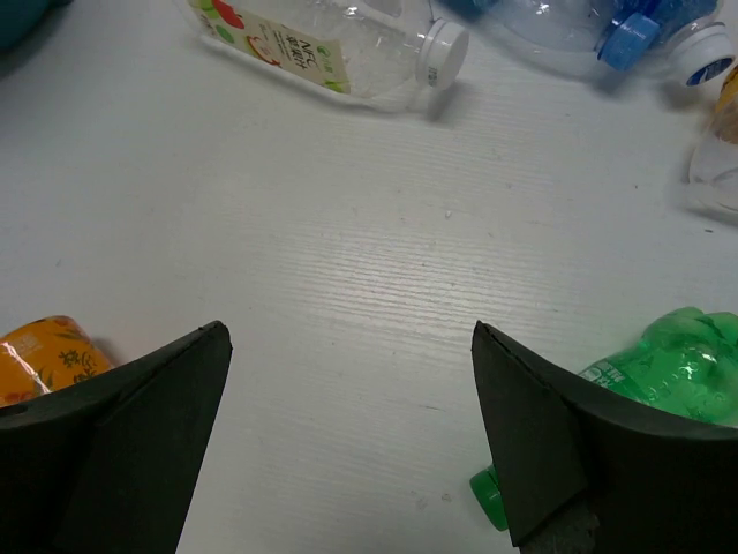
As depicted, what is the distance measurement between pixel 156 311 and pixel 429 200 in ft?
0.693

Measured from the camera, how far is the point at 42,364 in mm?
256

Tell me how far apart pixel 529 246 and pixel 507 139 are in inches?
3.20

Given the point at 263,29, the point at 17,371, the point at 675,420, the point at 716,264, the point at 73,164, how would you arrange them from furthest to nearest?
the point at 73,164
the point at 263,29
the point at 716,264
the point at 17,371
the point at 675,420

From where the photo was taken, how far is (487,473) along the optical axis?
0.242 metres

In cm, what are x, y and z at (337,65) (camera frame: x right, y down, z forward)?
(-2.2, -14.9, 30.7)

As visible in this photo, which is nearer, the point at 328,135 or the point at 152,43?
the point at 328,135

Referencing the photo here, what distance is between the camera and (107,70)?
0.386m

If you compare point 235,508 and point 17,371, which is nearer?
point 17,371

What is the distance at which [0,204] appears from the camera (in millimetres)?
367

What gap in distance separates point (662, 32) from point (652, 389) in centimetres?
23.1

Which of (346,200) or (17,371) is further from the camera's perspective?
(346,200)

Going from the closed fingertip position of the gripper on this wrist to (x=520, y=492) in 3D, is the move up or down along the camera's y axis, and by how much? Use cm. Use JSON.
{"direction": "down", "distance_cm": 3.2}

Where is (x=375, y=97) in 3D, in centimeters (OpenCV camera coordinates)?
(0.5, -14.2, 34.4)

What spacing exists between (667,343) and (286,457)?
0.230 metres

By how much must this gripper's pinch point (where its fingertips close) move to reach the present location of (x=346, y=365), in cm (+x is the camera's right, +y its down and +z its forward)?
(-0.9, 3.7, 14.7)

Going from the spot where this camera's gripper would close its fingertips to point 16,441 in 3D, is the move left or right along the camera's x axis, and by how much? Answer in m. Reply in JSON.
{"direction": "left", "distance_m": 0.041}

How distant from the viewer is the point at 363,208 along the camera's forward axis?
32.2cm

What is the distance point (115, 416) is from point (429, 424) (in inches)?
8.82

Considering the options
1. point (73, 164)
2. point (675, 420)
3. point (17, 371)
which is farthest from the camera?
point (73, 164)

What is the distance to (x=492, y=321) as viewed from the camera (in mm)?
290

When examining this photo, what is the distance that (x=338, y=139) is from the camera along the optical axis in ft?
1.112

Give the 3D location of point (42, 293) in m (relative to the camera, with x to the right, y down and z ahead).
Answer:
(-0.250, 0.007, 0.341)

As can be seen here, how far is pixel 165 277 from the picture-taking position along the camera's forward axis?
33.0 cm

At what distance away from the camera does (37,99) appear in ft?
1.276

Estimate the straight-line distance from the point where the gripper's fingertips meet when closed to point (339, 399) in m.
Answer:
0.154

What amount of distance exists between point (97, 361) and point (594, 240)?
1.073 feet
